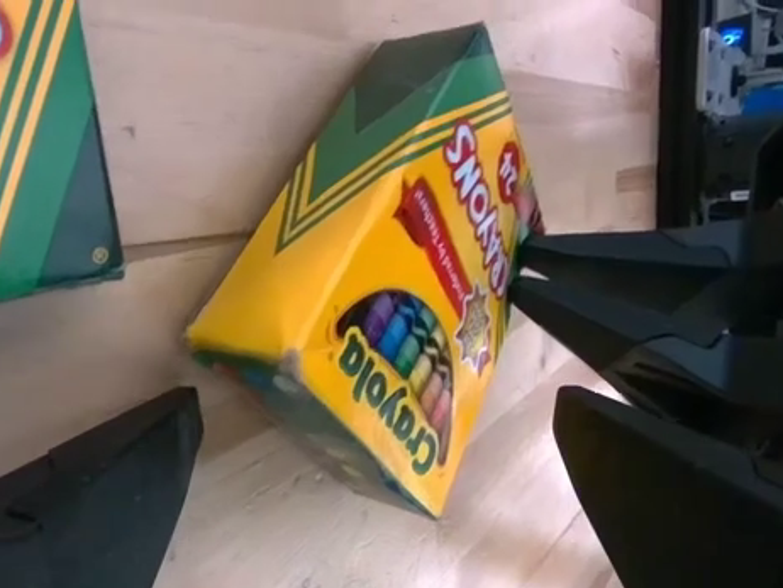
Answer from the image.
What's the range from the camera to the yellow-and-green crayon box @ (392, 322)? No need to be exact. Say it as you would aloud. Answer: Four inches
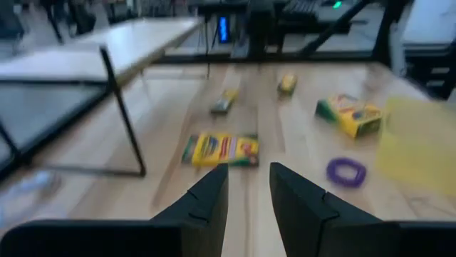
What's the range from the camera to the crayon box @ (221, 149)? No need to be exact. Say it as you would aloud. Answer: Fourteen inches
